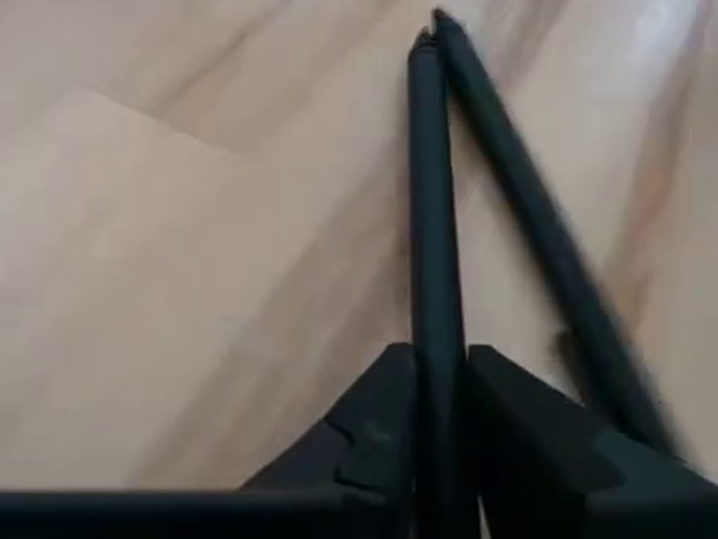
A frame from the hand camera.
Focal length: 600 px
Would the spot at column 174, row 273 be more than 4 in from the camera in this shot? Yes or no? yes
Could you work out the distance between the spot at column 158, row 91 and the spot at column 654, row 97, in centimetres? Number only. 14.2
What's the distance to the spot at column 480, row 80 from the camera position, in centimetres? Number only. 16.0
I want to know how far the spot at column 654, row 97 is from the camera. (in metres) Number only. 0.177
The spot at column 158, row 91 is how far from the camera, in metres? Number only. 0.150
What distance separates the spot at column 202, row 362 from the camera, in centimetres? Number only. 11.2
